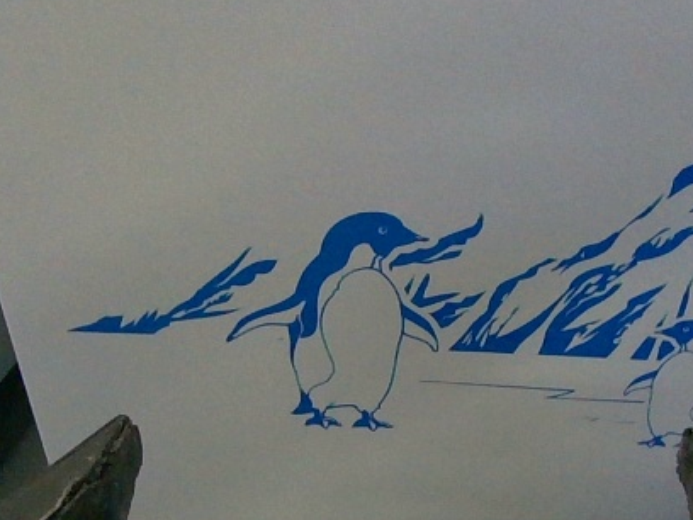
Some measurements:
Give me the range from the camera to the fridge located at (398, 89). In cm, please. About 27.6 cm.
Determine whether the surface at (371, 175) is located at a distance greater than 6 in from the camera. Yes.
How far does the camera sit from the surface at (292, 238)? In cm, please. About 31.0 cm.
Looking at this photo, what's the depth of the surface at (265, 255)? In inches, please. About 12.4 in.
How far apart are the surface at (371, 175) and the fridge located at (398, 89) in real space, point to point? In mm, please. About 38 mm.
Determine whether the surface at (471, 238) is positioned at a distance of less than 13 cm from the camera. No.
